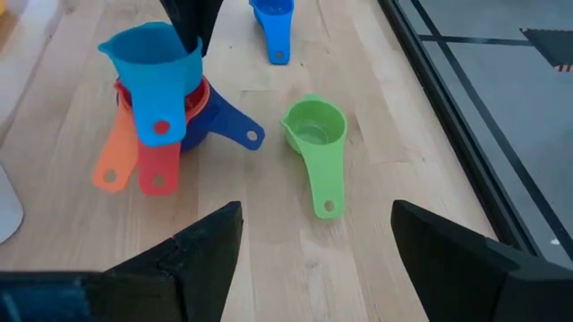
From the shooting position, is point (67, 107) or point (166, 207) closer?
point (166, 207)

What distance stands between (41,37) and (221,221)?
0.443 m

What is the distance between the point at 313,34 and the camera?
43.8 cm

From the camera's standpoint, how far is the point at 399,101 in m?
0.383

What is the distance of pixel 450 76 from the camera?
6.053ft

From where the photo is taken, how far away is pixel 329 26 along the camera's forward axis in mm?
454

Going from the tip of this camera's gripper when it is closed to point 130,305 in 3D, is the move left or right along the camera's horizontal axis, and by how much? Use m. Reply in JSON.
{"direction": "left", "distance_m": 0.035}

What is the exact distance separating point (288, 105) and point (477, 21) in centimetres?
262.4

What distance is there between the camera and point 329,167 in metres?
0.280

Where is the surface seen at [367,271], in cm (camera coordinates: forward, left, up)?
(26.1, -7.2, -9.7)

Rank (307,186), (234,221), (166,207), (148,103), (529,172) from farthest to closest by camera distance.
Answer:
(529,172)
(307,186)
(166,207)
(148,103)
(234,221)

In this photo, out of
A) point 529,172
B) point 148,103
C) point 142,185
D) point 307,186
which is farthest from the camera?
point 529,172

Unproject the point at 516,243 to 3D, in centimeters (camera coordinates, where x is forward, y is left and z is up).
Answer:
(27.7, -22.0, -7.7)

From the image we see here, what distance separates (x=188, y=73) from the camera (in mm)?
232

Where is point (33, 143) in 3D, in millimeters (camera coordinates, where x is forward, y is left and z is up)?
(286, 252, 20)

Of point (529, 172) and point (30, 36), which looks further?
point (529, 172)

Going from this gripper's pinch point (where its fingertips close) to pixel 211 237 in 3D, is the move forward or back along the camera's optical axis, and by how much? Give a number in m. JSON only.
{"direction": "back", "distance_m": 0.034}

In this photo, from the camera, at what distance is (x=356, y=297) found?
0.812ft

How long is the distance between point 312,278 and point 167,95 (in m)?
0.188

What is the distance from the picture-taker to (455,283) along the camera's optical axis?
71mm

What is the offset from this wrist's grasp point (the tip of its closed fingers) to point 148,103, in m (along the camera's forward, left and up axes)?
(0.090, 0.106, 0.060)

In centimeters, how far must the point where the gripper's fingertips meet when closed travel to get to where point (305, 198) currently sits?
18.4

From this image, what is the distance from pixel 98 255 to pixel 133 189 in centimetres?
6.3

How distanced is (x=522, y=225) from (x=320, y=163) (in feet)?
0.683

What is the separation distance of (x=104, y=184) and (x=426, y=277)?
0.235 meters

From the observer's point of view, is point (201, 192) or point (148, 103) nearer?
point (148, 103)

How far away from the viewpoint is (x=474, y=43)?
2.083m
